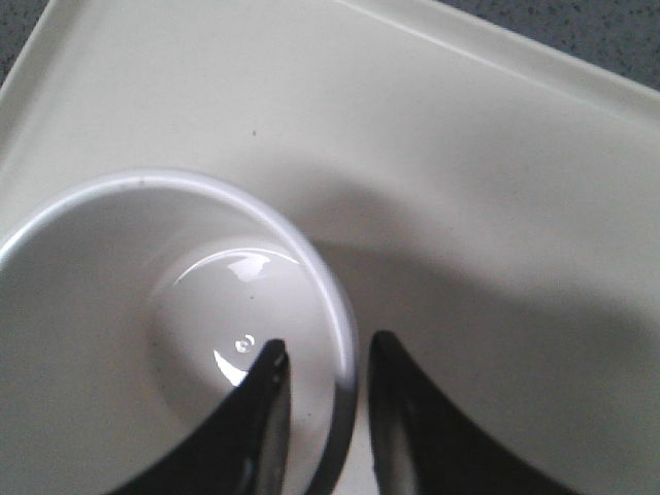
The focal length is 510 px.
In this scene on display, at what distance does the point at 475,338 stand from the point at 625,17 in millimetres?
136

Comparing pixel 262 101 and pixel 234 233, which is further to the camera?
pixel 262 101

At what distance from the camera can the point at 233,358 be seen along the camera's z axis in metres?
0.187

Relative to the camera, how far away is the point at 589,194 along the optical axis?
188 millimetres

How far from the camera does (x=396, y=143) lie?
0.198 meters

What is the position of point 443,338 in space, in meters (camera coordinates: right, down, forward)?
(0.043, 0.038, 0.188)

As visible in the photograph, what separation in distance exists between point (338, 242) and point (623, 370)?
11.0 cm

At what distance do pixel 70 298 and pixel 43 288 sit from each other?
1.1cm

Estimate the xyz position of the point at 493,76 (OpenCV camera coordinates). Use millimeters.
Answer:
(64, -61, 197)

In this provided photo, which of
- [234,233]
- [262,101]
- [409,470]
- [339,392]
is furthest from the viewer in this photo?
[262,101]

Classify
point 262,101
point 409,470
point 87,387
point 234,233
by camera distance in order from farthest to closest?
1. point 262,101
2. point 234,233
3. point 87,387
4. point 409,470

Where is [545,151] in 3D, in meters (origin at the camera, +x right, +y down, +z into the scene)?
(0.082, -0.032, 0.192)

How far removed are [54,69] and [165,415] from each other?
150 millimetres

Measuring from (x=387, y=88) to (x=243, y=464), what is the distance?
0.539 ft

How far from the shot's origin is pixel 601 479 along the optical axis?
17.7cm

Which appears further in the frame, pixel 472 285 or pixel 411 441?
pixel 472 285

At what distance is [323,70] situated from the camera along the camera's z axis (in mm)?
205

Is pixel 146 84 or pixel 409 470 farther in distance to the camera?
pixel 146 84

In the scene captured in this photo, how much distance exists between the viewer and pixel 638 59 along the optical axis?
0.636 ft

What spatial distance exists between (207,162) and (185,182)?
9.3 centimetres

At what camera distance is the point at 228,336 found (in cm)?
18.8

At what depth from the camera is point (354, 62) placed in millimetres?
204

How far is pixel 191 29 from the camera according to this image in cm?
21.4
